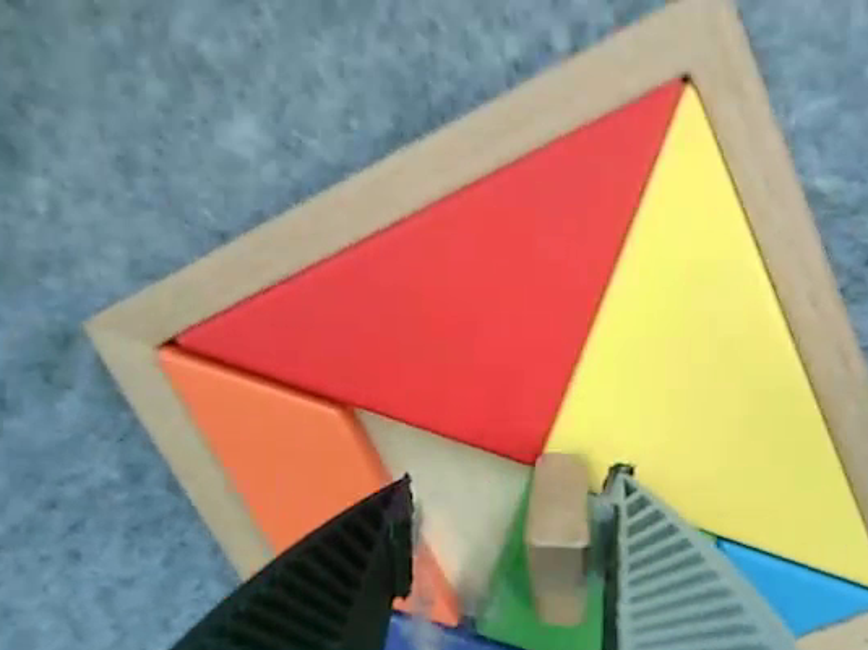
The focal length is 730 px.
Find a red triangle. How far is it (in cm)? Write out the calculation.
Position in the image: (443, 316)
Endpoints: (424, 209), (543, 439)
Span in pixels = √((543 − 424)² + (439 − 209)²) = 259 px
Real span ≈ 4.6 cm
Distance = focal length × real span ÷ span in pixels = 730 × 4.6 ÷ 259 = 13.0 cm
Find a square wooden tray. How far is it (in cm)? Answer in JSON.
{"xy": [427, 185], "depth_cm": 12.3}
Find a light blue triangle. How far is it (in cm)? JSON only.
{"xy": [799, 592], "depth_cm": 13.6}
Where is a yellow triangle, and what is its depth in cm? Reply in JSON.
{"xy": [701, 359], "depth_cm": 12.7}
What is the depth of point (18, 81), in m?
0.132
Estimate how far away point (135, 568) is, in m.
0.154
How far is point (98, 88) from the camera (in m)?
0.131
